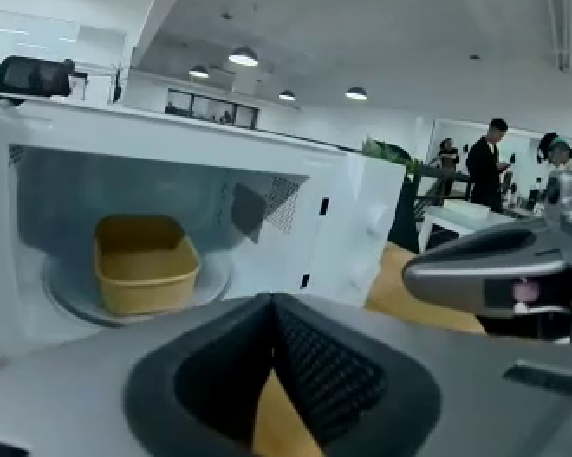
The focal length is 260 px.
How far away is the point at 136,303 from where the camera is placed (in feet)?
0.766

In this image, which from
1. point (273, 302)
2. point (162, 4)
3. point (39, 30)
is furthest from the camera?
point (39, 30)

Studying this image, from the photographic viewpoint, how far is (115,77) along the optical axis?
328.1cm

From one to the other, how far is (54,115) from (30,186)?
0.172 metres

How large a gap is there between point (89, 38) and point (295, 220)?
492.1cm

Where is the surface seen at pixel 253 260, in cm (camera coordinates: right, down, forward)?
(-4.5, 4.7, 38.0)

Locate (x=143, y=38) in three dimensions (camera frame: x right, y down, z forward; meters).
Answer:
(-2.098, -2.681, 2.791)

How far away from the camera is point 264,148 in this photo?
0.226m

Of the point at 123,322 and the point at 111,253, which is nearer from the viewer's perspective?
the point at 123,322

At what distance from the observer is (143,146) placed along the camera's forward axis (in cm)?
16.5

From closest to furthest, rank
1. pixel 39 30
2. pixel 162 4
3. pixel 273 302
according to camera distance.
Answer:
pixel 273 302 → pixel 162 4 → pixel 39 30

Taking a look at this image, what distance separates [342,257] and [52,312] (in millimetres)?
335

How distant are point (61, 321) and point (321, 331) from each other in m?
0.255

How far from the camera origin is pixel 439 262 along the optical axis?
0.161 m

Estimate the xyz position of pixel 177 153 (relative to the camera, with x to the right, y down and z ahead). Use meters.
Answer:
(-0.083, -0.055, 0.182)

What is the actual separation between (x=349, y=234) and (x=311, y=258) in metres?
0.059

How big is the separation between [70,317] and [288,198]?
10.53 inches

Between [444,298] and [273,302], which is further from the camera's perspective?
[444,298]

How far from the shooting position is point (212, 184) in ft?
1.530

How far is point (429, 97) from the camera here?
5013mm

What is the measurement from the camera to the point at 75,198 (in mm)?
348

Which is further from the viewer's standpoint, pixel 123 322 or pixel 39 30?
pixel 39 30

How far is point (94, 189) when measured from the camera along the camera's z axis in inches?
14.45
